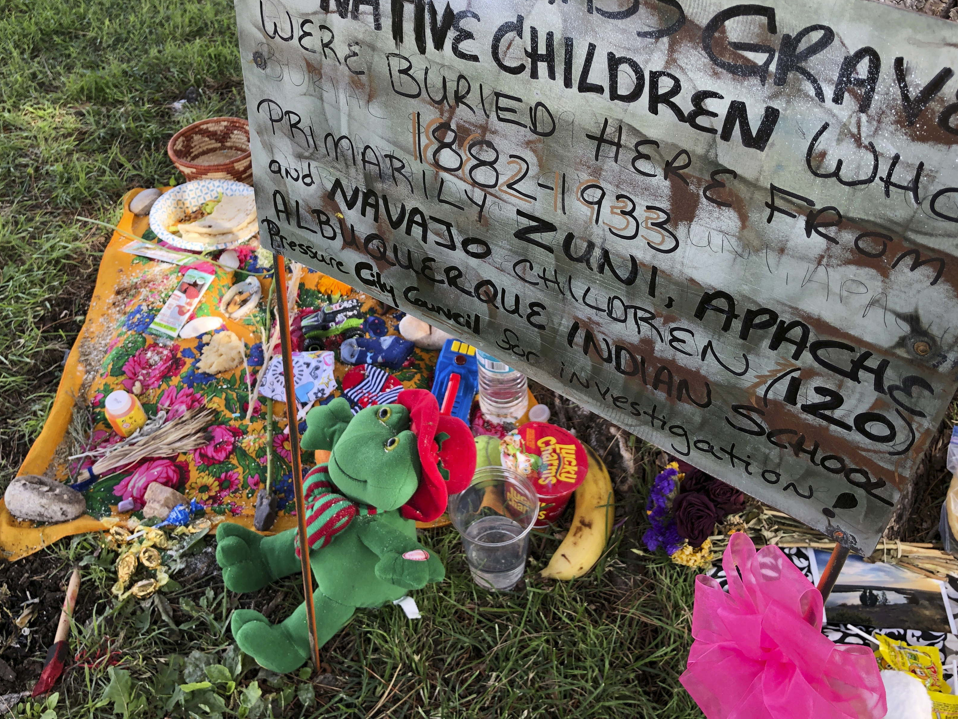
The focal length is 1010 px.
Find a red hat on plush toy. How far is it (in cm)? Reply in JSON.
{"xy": [437, 455], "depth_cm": 96.5}
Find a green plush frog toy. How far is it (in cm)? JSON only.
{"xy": [353, 521], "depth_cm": 99.1}
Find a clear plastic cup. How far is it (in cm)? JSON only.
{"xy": [495, 525], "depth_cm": 106.8}
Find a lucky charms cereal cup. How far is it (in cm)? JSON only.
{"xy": [546, 465], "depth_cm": 111.3}
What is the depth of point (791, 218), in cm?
64.7
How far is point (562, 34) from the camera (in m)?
0.66
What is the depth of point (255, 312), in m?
1.36
